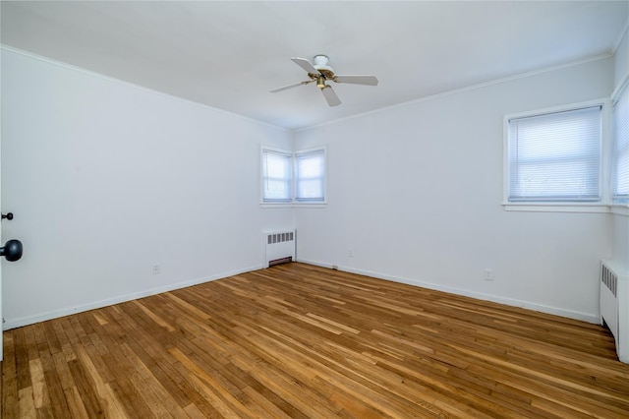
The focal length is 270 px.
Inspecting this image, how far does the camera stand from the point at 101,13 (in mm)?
2135

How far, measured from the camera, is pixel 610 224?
2.69 metres

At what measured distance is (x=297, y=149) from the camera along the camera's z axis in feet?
18.4

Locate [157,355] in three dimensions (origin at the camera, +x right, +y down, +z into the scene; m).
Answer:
(-1.29, 1.20, 2.19)

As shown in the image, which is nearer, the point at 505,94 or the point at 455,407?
the point at 455,407

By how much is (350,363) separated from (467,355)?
971mm

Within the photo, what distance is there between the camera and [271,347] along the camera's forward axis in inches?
90.8

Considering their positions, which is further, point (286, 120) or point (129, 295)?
point (286, 120)

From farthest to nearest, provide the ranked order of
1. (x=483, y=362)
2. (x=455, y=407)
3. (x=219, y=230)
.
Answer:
(x=219, y=230), (x=483, y=362), (x=455, y=407)

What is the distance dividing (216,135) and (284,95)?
1398mm

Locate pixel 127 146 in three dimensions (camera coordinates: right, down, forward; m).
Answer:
(-2.39, -0.81, 3.40)

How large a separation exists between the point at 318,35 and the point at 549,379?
3.24 m

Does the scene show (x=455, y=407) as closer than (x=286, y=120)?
Yes

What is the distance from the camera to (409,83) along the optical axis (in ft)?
11.1

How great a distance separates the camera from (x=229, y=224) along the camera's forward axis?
4.55 m

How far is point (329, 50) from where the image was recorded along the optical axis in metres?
2.61

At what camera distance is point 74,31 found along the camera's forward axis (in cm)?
238

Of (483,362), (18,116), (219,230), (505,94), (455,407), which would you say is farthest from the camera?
(219,230)

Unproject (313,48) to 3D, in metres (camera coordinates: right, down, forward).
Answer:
(-0.01, -1.55, 2.58)

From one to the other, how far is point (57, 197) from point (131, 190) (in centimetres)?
70

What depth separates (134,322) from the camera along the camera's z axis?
110 inches

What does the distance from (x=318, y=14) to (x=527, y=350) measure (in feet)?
10.7

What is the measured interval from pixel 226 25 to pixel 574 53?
3379 mm
